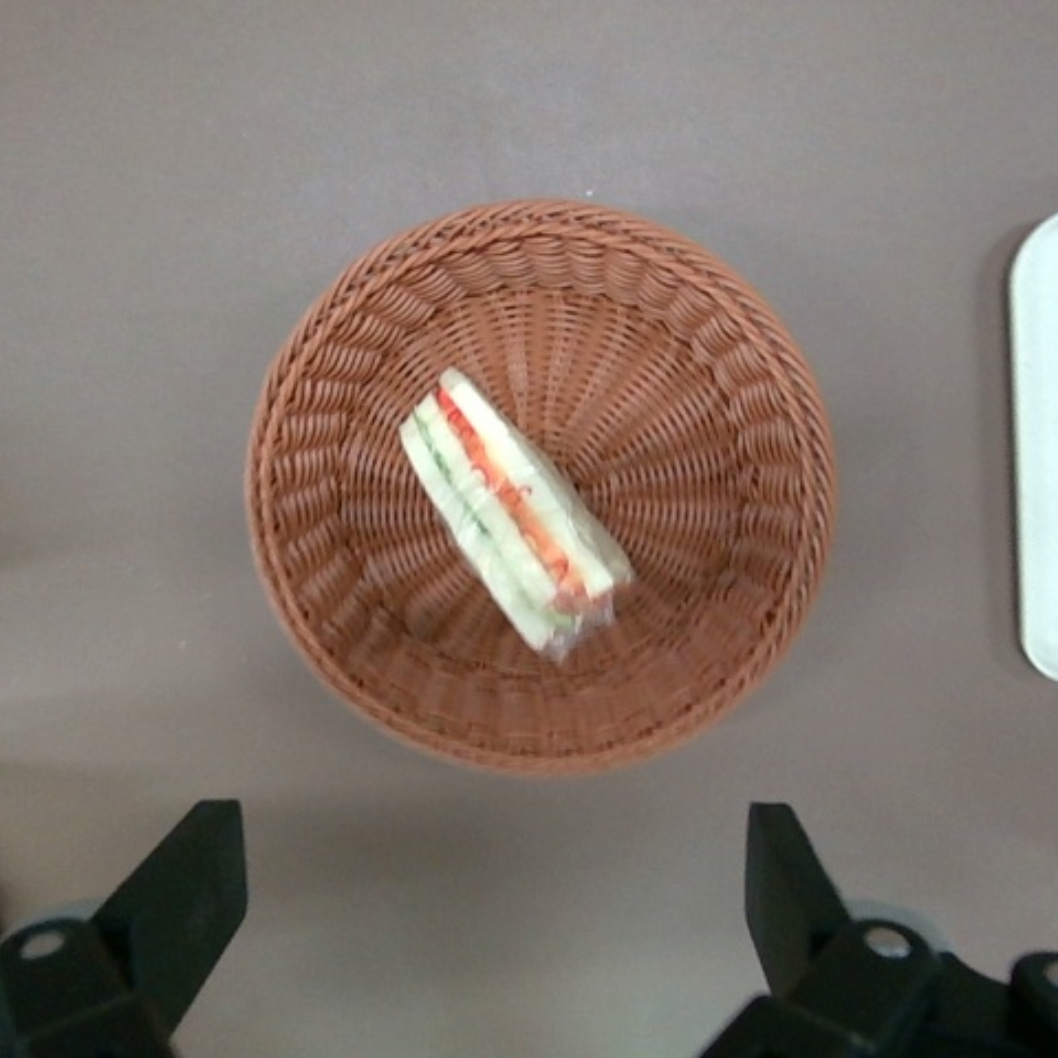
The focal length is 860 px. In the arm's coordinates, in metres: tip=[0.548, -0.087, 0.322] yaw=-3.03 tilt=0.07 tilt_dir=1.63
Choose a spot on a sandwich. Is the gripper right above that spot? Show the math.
Sandwich: at (514, 541)
Going straight down, the gripper lands at: (536, 546)
Gap right in the image ≈ -0.010 m
Gap up in the image ≈ 0.001 m
Image right, in the arm's axes = (cos(yaw), sin(yaw)) = (cos(-3.03), sin(-3.03)) = (-0.994, -0.111)
Image up, in the arm's axes = (-sin(yaw), cos(yaw)) = (0.111, -0.994)
Move = gap right × image right + gap up × image up = -0.010 × (-0.994, -0.111) + 0.001 × (0.111, -0.994) = (0.010, 0.000) m
Target = tip + move = (0.548, -0.087) + (0.010, 0.000) = (0.558, -0.087) m
Length of the move = √(0.010² + 0.000²) = 0.010 m
Lined up (within 0.02 m)? 0.010 < 0.02, so yes
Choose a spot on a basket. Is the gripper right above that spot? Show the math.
Basket: at (748, 441)
Going straight down, the gripper lands at: (536, 546)
Gap right in the image ≈ 0.109 m
Gap up in the image ≈ 0.033 m
Image right, in the arm's axes = (cos(yaw), sin(yaw)) = (cos(-3.03), sin(-3.03)) = (-0.994, -0.111)
Image up, in the arm's axes = (-sin(yaw), cos(yaw)) = (0.111, -0.994)
Move = gap right × image right + gap up × image up = 0.109 × (-0.994, -0.111) + 0.033 × (0.111, -0.994) = (-0.105, -0.045) m
Target = tip + move = (0.548, -0.087) + (-0.105, -0.045) = (0.443, -0.132) m
Length of the move = √((-0.105)² + (-0.045)²) = 0.114 m
Lined up (within 0.02 m)? 0.114 ≥ 0.02, so no
